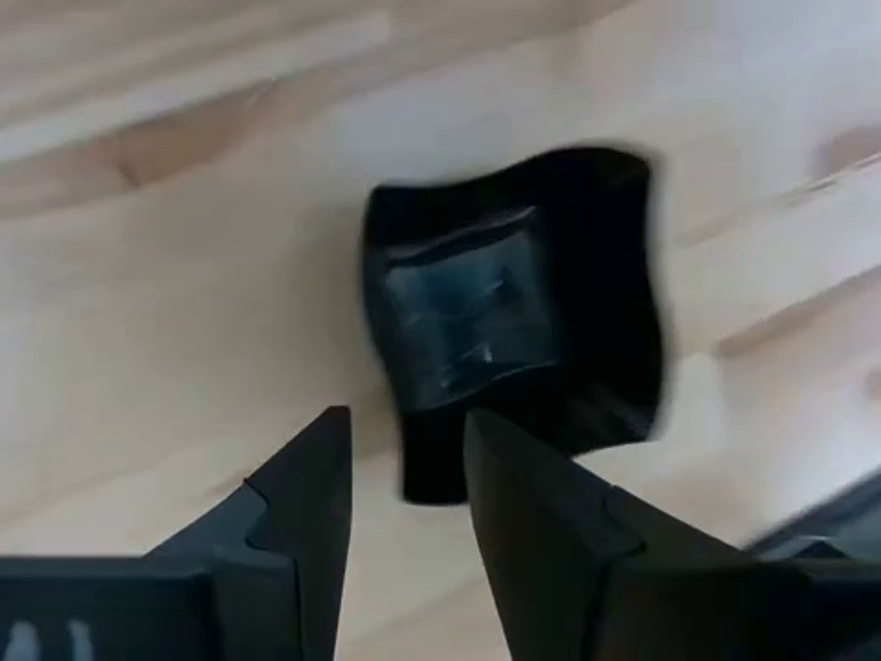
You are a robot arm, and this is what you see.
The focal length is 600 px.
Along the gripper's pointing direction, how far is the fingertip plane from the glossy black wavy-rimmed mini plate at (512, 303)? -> In the gripper's forward direction, the gap from the tips to the glossy black wavy-rimmed mini plate at (512, 303) measures 73 mm.
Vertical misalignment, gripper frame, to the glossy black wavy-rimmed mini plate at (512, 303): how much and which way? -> For the arm to point straight at the glossy black wavy-rimmed mini plate at (512, 303), its up/down shift in the gripper's own frame is 4 mm up.
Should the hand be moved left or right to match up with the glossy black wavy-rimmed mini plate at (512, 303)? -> Relative to the gripper, the glossy black wavy-rimmed mini plate at (512, 303) is on the right.
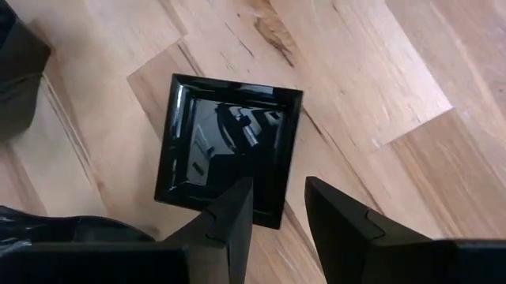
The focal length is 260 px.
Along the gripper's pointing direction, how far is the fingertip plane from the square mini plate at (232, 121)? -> In the gripper's forward direction, the gap from the tips to the square mini plate measures 32 mm.
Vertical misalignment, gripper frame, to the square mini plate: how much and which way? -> For the arm to point straight at the square mini plate, its up/down shift in the gripper's own frame is 20 mm up.
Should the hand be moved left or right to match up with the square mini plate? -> Relative to the gripper, the square mini plate is on the left.
